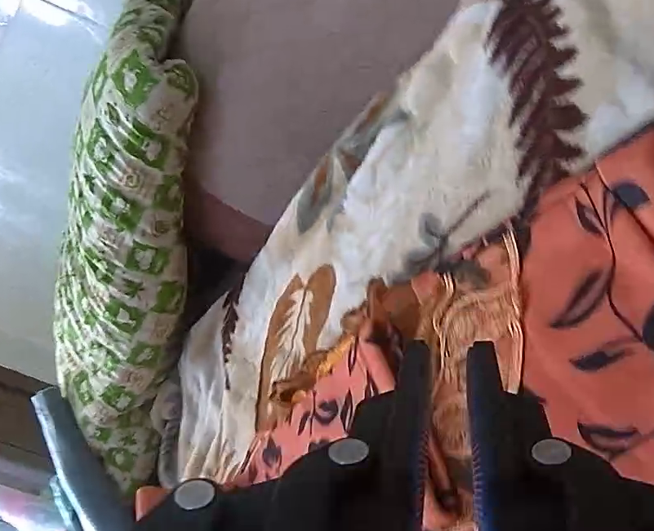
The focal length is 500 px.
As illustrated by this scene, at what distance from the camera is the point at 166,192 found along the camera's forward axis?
1.517 feet

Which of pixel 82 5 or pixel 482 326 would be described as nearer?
pixel 482 326

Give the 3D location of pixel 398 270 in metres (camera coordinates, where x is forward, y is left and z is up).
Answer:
(0.301, -0.043, -0.003)

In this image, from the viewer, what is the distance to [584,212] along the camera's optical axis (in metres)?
0.180

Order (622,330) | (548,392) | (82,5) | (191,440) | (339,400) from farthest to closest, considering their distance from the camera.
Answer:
(82,5), (191,440), (339,400), (548,392), (622,330)

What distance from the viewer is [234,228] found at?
53.3cm

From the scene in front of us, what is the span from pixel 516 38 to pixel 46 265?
1090 mm

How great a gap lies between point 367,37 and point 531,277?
0.916 ft

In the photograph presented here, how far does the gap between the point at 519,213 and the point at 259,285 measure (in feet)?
1.060

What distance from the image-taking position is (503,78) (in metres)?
0.250

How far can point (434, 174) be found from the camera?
0.293 metres

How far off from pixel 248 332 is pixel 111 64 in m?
0.287

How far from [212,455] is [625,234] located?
18.15 inches

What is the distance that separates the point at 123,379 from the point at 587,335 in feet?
1.710

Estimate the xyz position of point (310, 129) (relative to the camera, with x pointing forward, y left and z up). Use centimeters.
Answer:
(44.6, 1.7, 12.3)

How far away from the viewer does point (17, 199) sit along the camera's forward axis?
0.888 metres

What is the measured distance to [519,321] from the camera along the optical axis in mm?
200

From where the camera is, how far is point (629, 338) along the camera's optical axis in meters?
0.152

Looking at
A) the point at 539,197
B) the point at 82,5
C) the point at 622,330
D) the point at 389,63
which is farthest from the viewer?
the point at 82,5

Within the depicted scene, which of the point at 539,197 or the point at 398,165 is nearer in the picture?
the point at 539,197

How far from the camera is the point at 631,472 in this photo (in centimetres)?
13.6

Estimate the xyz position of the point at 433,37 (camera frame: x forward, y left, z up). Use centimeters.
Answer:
(38.2, -8.4, 19.1)

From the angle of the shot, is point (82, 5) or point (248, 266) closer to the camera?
point (248, 266)
